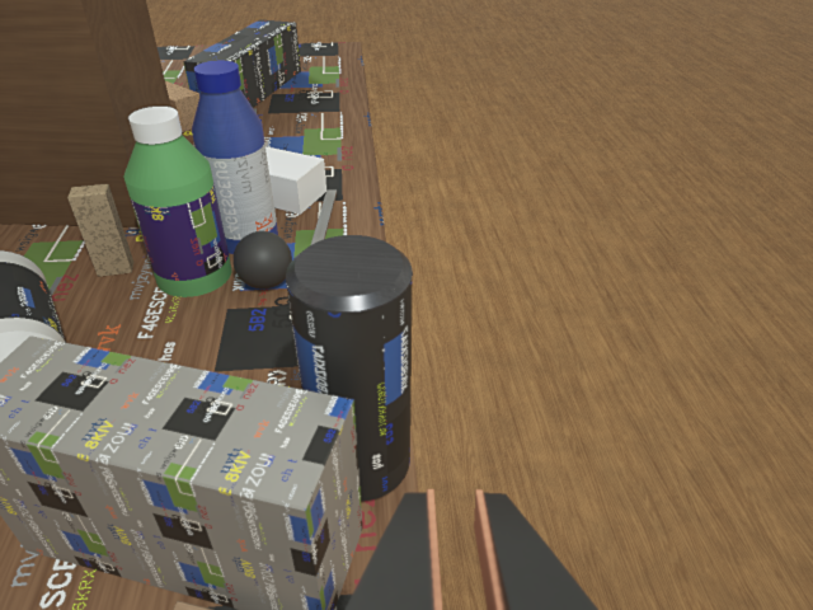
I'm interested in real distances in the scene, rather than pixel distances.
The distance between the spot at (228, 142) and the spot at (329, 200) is 0.137 meters.
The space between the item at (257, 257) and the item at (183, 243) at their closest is 0.009 meters.
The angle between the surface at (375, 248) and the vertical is 90°.
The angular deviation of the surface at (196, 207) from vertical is 0°.
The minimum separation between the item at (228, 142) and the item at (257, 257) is 0.022 meters.
